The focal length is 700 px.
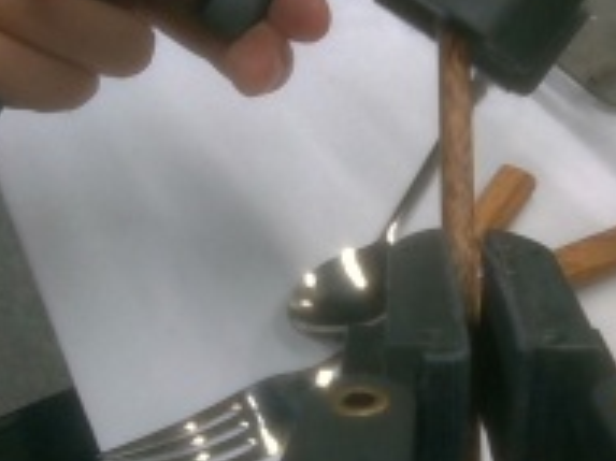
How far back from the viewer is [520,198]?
26.3 centimetres

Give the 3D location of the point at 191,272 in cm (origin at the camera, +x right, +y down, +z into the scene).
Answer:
(-4.2, 1.6, 26.7)

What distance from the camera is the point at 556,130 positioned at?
0.980 feet

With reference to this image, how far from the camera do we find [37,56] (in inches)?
7.17

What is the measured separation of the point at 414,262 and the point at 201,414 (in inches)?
5.97

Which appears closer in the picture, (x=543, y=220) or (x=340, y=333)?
(x=340, y=333)

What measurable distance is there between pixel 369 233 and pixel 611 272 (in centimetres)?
9.1

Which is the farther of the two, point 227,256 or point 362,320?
point 227,256

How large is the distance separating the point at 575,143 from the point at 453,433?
24.9 cm

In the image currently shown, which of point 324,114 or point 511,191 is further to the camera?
point 324,114

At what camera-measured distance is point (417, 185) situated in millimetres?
284

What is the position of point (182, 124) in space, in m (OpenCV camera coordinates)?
(-0.054, -0.047, 0.319)

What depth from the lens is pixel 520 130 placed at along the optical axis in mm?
300

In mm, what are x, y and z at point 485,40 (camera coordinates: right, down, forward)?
(32, -34, 123)

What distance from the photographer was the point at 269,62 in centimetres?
19.3

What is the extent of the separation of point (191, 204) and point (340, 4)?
0.15 metres

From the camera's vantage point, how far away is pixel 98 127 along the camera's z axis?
322mm

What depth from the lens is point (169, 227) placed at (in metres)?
0.28

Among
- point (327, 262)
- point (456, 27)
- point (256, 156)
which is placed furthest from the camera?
point (256, 156)

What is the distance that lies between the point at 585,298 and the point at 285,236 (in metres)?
0.11

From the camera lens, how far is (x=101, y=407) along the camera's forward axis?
0.768ft

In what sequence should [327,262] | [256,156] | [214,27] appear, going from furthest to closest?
1. [256,156]
2. [327,262]
3. [214,27]

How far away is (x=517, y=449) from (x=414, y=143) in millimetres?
237
